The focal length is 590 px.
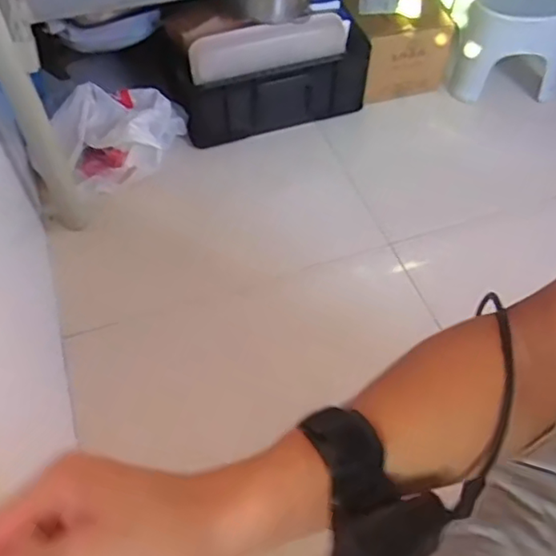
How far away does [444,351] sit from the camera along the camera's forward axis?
39.0 cm

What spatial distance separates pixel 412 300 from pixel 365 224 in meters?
0.178

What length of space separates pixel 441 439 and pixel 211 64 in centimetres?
95.9

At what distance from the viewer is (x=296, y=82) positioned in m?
1.212

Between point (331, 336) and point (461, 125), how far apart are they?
63.3 centimetres

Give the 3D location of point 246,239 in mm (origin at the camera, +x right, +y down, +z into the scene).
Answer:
(-60, -72, 1110)

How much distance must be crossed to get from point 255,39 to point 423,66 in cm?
41.9

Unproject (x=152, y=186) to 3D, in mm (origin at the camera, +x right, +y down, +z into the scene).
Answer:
(-250, -183, 1172)

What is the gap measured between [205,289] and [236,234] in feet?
0.407

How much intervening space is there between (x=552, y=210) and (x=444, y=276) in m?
0.299

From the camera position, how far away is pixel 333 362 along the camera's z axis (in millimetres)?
1045

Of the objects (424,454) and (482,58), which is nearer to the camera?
(424,454)

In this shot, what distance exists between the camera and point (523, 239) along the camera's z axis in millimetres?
1138

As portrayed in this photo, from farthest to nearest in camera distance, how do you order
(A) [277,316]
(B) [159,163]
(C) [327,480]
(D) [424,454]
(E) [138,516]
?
(B) [159,163] > (A) [277,316] > (D) [424,454] > (C) [327,480] > (E) [138,516]

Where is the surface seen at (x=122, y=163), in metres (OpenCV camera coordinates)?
(-0.315, -0.232, 1.191)

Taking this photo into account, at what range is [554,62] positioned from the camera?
130.9cm

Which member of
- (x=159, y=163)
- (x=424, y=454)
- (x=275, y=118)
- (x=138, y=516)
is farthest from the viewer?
(x=275, y=118)

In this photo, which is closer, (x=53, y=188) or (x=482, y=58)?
(x=53, y=188)

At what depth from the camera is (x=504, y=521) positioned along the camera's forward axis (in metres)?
0.407

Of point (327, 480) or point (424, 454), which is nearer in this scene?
point (327, 480)

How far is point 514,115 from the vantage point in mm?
1332

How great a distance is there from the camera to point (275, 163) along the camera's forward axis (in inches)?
47.80

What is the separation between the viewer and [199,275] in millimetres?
1091
